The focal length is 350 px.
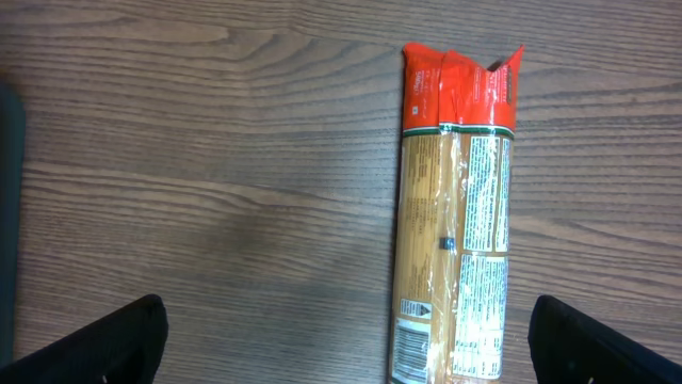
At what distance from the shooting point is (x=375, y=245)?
27.0 centimetres

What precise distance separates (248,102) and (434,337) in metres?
0.219

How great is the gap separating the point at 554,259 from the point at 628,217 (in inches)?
2.65

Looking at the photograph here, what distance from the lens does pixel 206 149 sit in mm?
272

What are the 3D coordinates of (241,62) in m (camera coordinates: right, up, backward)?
(-0.081, 0.104, -0.272)

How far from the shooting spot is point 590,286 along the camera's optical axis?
0.269 meters

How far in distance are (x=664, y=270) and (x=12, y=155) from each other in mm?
519

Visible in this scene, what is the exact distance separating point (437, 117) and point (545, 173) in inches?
4.23

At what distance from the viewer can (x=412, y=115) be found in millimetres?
245

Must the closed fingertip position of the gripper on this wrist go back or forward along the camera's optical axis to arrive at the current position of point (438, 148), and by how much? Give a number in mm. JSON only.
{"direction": "forward", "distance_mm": 135}

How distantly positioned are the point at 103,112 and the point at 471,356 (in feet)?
1.076

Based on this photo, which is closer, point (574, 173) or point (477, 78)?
point (477, 78)

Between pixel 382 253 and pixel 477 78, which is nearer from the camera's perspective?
pixel 477 78

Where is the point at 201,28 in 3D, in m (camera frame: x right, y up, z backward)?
(-0.112, 0.131, -0.273)

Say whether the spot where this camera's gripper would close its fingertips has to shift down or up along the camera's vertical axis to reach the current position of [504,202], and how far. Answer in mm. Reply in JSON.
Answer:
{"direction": "up", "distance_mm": 28}

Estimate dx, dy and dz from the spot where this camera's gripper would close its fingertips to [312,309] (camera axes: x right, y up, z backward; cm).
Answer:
(-2.3, -5.7, -17.5)

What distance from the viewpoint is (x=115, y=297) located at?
10.72 inches

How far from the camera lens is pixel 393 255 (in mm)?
270

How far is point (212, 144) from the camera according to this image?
0.272 metres

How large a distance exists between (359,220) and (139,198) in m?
0.175

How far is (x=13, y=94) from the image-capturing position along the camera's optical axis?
10.71 inches

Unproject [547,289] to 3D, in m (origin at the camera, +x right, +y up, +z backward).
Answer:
(0.160, -0.075, -0.269)

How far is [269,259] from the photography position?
0.890 feet

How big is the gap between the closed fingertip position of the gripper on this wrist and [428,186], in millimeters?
152
